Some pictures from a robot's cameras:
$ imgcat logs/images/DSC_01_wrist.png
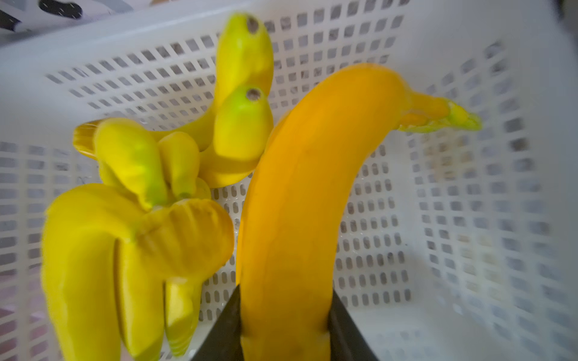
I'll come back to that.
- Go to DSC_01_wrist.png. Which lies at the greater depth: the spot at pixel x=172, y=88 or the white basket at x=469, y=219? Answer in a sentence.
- The spot at pixel x=172, y=88 is further away.
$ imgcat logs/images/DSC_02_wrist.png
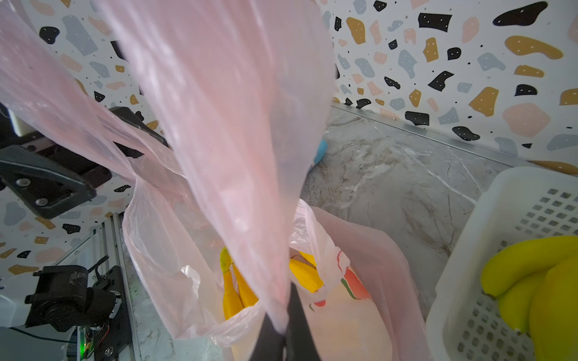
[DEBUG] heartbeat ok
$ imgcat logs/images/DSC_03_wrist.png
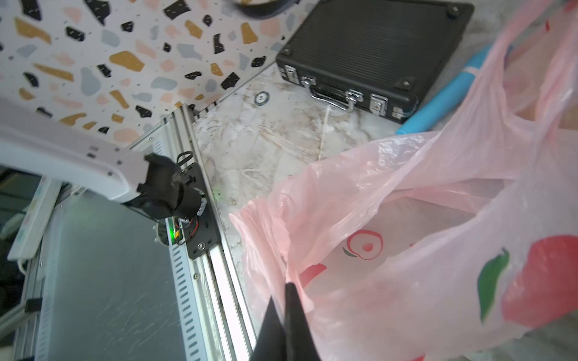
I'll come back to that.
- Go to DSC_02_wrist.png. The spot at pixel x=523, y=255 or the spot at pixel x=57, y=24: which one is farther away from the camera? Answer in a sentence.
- That would be the spot at pixel x=57, y=24.
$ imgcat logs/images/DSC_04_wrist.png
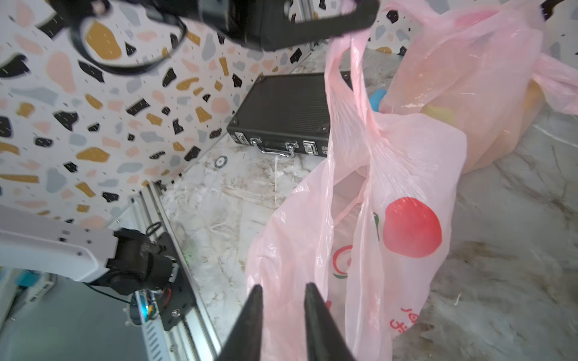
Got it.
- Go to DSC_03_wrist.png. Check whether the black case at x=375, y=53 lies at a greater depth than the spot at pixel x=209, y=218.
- No
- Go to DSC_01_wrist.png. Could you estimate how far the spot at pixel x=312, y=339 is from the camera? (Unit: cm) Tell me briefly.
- Close to 6.3 centimetres.
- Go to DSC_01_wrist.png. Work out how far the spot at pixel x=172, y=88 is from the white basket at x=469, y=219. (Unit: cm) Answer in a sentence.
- I get 23.2 centimetres.
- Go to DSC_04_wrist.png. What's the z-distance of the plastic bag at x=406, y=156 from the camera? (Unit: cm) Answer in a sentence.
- The plastic bag at x=406, y=156 sits about 18.0 centimetres away.
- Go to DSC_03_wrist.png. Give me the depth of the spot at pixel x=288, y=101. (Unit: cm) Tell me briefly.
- Depth: 46.6 centimetres.
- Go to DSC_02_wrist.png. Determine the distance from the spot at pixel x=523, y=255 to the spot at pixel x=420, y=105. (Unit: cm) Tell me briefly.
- Estimated: 32.9 centimetres.
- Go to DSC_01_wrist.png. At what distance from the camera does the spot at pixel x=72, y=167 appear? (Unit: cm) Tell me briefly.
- Approximately 16.9 centimetres.
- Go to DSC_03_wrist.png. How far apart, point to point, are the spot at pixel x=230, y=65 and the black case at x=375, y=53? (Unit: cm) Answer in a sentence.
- I'd say 39.1 centimetres.
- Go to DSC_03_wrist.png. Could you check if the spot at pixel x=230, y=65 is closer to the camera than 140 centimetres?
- Yes
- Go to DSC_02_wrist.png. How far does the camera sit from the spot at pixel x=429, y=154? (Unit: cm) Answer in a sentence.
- The spot at pixel x=429, y=154 sits about 42.8 centimetres away.
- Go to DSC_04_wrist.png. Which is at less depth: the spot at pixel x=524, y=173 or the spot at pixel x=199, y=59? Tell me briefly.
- The spot at pixel x=524, y=173, it seems.
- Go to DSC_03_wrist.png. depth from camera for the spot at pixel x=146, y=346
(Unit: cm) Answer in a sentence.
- I'd estimate 36.7 centimetres.
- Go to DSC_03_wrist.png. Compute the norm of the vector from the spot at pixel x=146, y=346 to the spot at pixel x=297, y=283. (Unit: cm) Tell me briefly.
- About 43.9 centimetres.
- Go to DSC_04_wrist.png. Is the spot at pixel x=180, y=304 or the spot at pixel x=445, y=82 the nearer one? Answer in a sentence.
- The nearer one is the spot at pixel x=445, y=82.
